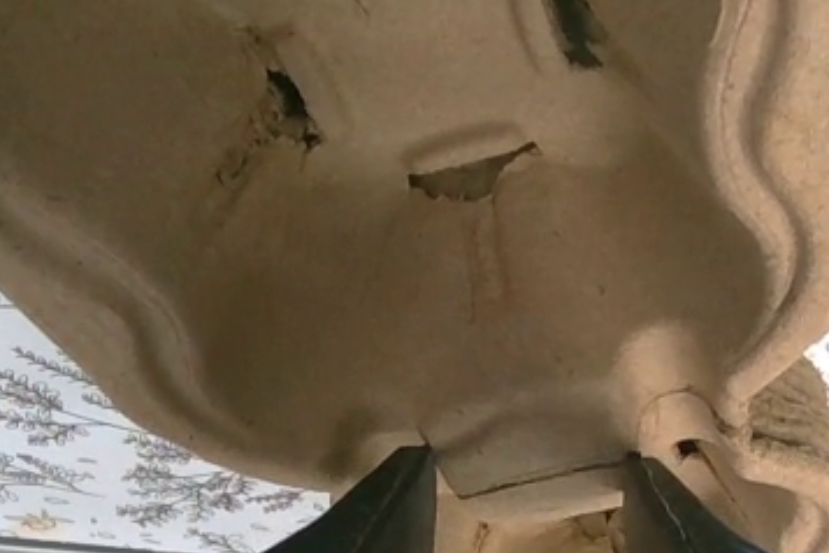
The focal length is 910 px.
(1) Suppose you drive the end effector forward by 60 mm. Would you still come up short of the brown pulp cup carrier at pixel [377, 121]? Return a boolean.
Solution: False
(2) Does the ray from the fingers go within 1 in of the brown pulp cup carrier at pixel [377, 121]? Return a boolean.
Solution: False
